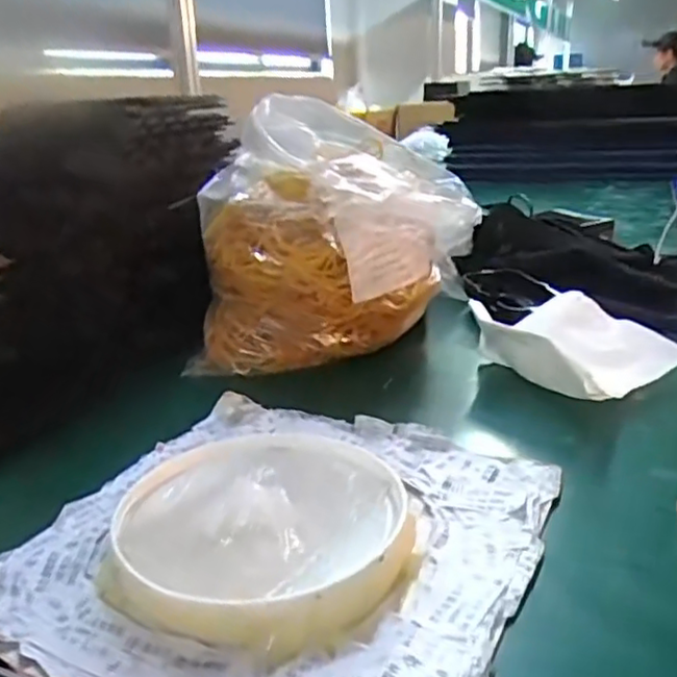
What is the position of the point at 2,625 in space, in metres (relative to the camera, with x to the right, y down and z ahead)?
(-0.120, 0.103, 0.245)

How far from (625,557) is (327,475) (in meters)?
0.129

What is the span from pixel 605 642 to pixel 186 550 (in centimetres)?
15.5

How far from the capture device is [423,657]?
0.743ft

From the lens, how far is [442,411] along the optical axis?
0.407m

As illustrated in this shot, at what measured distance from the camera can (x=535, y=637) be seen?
0.781ft

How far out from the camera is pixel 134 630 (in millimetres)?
242

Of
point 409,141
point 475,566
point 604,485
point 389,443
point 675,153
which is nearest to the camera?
point 475,566

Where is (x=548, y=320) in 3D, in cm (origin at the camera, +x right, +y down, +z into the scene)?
(14.2, -1.2, 46.1)

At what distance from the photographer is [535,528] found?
28.9 cm

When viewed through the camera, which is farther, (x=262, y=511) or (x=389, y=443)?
(x=389, y=443)

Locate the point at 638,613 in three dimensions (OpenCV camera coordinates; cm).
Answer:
(10.8, 9.9, 24.5)

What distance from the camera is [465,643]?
0.760 ft

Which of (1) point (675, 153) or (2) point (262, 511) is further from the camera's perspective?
(1) point (675, 153)

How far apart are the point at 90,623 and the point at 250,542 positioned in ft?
0.209

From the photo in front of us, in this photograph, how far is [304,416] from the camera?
39.0cm

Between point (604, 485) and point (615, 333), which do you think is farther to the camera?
point (615, 333)

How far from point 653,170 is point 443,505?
1090 mm

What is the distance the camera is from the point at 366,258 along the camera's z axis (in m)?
0.443

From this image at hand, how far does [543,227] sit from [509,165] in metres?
0.708

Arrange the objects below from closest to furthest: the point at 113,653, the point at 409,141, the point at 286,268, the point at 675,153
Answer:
the point at 113,653, the point at 286,268, the point at 675,153, the point at 409,141

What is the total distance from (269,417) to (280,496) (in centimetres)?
10.0

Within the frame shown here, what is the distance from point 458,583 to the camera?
0.260 metres
